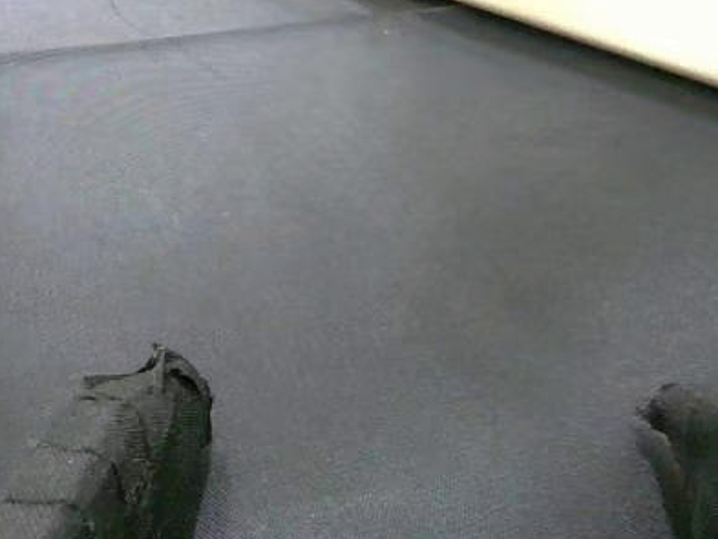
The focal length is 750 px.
(1) Quick one: point (x=176, y=247) nearer the lens than point (x=75, y=83)?
A) Yes B) No
Solution: A
(2) Please compute the straight-line distance between point (x=596, y=200) and point (x=291, y=108).
A) 14 millimeters B) 26 millimeters C) 49 millimeters D) 92 millimeters
Solution: D
(3) How much more depth does point (x=291, y=108) have than point (x=596, y=200)?
A) 9 millimeters B) 18 millimeters C) 39 millimeters D) 81 millimeters
Solution: C
(4) Give me the range from the camera to point (x=196, y=380).
A) 434 millimeters B) 199 millimeters C) 91 millimeters D) 42 millimeters
Solution: C
(5) Next: point (x=459, y=525) or point (x=145, y=189), which is closer to the camera?
A) point (x=459, y=525) B) point (x=145, y=189)
Solution: A
